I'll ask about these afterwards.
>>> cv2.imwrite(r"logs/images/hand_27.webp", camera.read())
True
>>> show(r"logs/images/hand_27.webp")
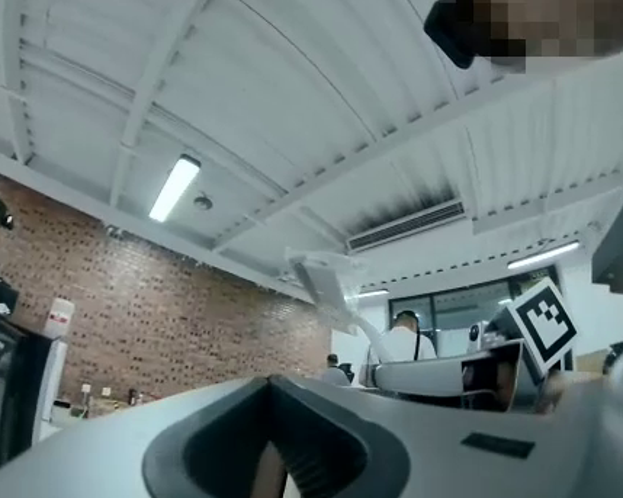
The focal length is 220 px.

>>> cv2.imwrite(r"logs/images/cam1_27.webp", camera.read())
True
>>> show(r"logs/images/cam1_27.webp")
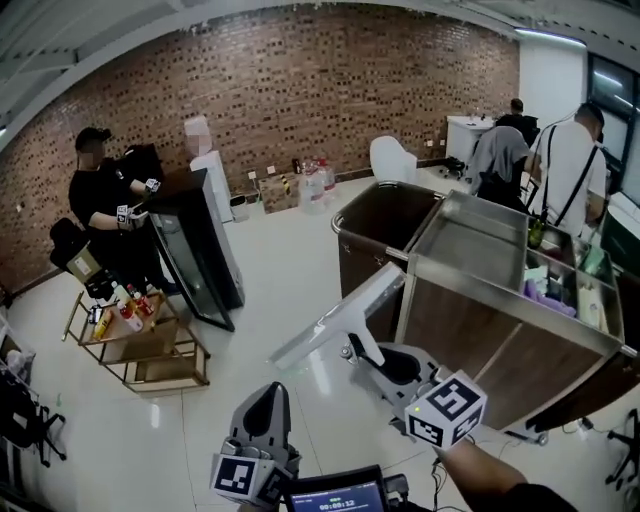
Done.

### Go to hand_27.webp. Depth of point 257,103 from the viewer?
2.27 m from the camera.

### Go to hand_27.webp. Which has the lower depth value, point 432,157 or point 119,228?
Point 432,157 is closer.

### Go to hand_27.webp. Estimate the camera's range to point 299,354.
I'd estimate 6.38 m.

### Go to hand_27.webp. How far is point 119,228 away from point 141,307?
The distance is about 1.72 m.

